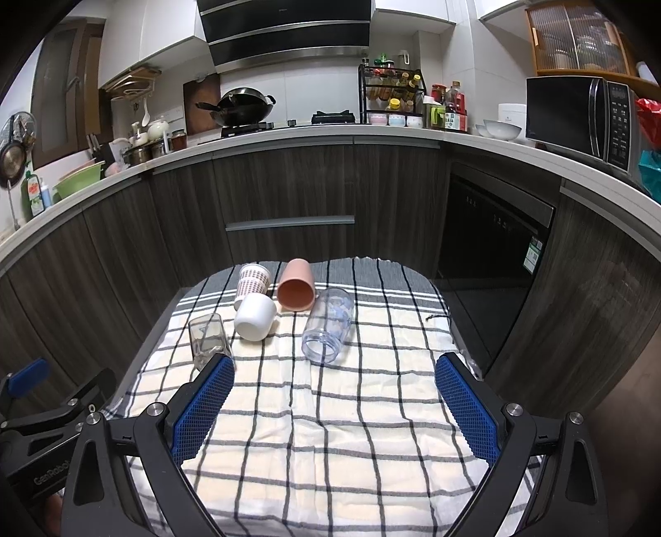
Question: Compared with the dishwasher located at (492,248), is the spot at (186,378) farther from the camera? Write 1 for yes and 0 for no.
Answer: 0

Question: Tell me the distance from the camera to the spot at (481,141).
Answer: 22.8 in.

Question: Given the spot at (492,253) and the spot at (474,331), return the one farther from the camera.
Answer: The spot at (474,331).

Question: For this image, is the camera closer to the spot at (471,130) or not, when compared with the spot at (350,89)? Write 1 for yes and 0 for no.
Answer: 1

